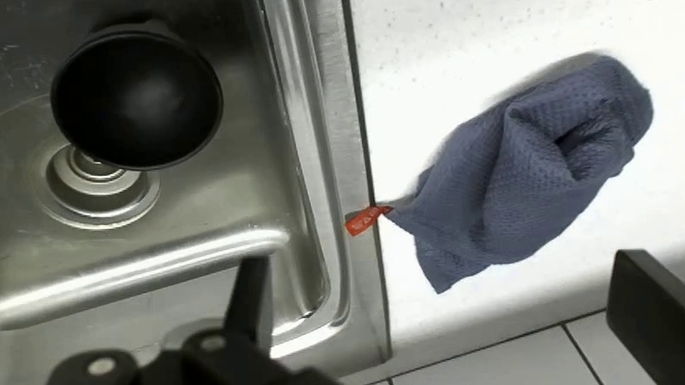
Q: distance from camera to the metal drain at x=96, y=205? Round it.
A: 0.61 m.
Q: which one is more distant pixel x=638, y=187 or the stainless-steel sink at x=335, y=77
A: Pixel x=638, y=187.
Q: Report the point-to-point distance between the crumpled slate-blue cloth at x=515, y=171 and the round black bowl at x=137, y=98. Round it.
A: 0.29 m.
Q: Checking: how far is the round black bowl at x=137, y=98 from my camera right now? Round it.
A: 0.48 m.
Q: Not the pixel distance, the real one: how far is the stainless-steel sink at x=335, y=77 from the metal drain at x=96, y=205? Round it.
A: 0.32 m.
Q: Check which of pixel x=157, y=375 and pixel x=36, y=60 is farther from the camera.
A: Pixel x=36, y=60.
